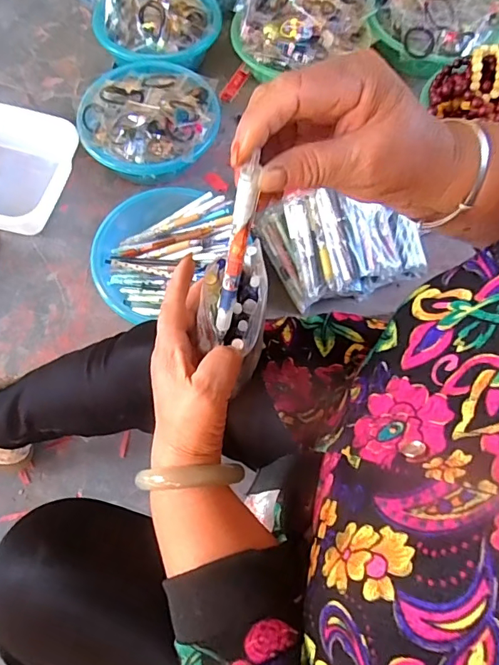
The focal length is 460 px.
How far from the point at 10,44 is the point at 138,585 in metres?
1.037

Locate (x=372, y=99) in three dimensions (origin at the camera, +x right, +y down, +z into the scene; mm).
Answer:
(54, -111, 237)

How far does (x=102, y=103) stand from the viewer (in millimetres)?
732

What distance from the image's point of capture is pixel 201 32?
835mm

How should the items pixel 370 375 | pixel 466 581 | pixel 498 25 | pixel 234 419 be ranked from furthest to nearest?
pixel 498 25 > pixel 234 419 > pixel 370 375 > pixel 466 581

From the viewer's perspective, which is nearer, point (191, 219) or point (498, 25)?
point (191, 219)

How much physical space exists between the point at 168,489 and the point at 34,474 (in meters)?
0.570

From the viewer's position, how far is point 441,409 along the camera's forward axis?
24.7 cm

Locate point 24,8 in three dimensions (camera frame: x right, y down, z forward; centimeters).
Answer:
(-48.7, -68.3, 93.1)

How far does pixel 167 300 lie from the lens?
12.69 inches

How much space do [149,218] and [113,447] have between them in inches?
15.53

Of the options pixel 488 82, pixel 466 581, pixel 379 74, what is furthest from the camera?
pixel 488 82

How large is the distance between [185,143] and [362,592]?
66.2 centimetres

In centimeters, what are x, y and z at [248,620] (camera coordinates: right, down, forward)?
(-0.5, 16.6, 26.1)

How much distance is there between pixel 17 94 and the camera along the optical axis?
2.735 ft

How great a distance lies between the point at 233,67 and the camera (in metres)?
0.952

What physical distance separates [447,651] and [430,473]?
0.069 metres

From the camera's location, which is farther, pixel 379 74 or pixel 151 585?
pixel 151 585

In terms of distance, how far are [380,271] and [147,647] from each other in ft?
1.804

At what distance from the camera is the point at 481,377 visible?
23.7 cm

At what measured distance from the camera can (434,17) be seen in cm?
88.3

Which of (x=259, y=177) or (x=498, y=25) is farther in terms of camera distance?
(x=498, y=25)

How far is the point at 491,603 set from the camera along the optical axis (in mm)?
184
